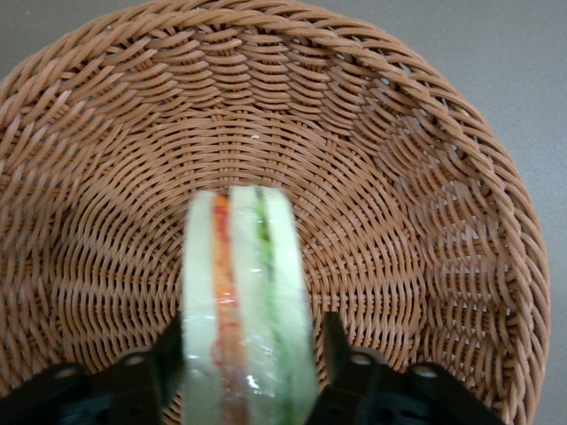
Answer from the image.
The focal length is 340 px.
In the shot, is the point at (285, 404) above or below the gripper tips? Below.
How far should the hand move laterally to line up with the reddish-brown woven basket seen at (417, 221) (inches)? 3.3in right.
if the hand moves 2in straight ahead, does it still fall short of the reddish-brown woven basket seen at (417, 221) No.
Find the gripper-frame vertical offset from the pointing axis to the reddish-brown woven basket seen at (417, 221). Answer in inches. 1.8in up.
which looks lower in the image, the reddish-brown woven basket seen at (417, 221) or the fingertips The fingertips.
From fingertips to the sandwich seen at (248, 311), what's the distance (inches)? Roughly 1.6in.
